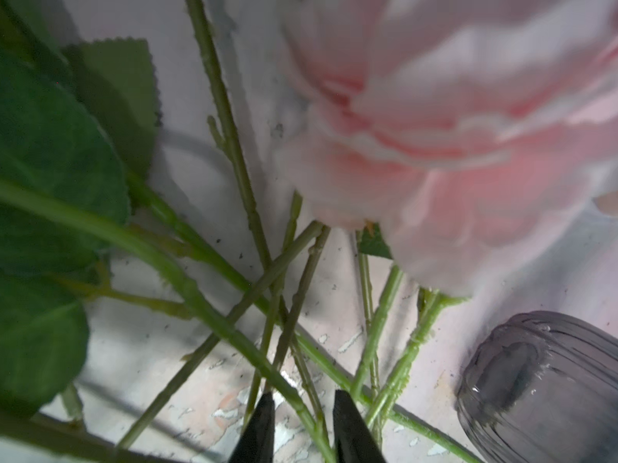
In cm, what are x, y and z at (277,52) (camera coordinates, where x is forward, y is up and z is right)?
(8.5, 5.3, -1.0)

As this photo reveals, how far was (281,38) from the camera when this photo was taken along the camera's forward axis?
0.276 feet

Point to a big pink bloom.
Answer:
(464, 132)

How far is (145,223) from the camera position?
0.269 feet

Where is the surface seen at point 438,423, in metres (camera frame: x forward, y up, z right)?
(0.175, -0.126, 0.091)

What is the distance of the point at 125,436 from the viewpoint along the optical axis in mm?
94

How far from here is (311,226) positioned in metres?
0.101

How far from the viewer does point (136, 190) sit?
0.077 meters

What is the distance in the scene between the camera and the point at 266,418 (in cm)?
7.5

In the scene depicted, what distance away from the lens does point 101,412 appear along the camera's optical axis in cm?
8.9

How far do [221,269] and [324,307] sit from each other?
0.160 feet

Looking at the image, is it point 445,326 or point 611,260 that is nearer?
point 445,326

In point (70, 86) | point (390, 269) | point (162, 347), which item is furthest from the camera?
point (390, 269)

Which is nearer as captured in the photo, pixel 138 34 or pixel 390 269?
pixel 138 34

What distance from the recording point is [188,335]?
0.312 ft

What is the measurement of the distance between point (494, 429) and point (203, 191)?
0.643 feet

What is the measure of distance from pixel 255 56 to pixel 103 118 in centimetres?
4.7

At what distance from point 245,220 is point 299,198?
22 millimetres
